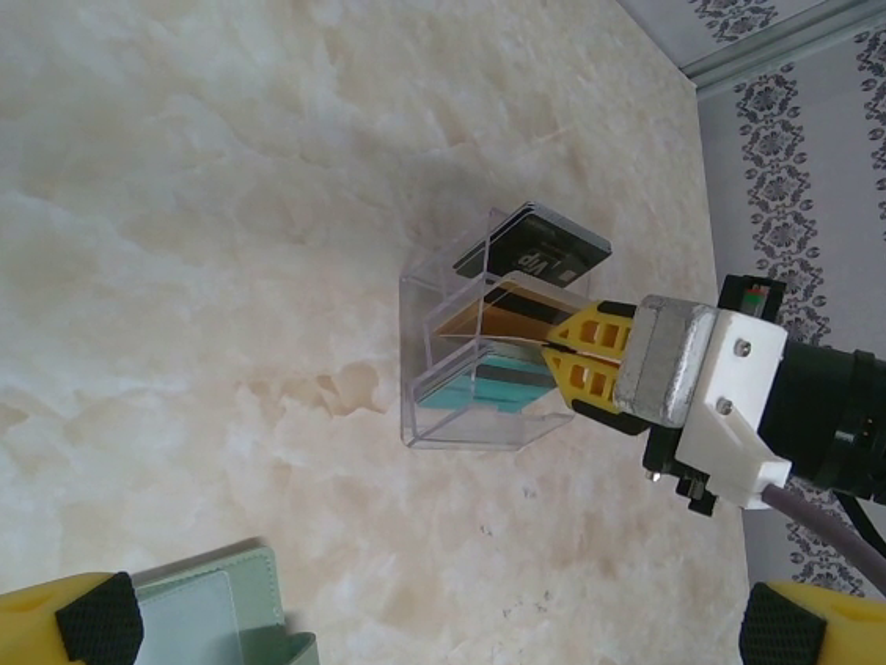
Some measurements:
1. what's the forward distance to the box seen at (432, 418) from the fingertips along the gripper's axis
236mm.
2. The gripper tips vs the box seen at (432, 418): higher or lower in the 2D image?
Lower.
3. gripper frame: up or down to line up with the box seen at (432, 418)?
Down.
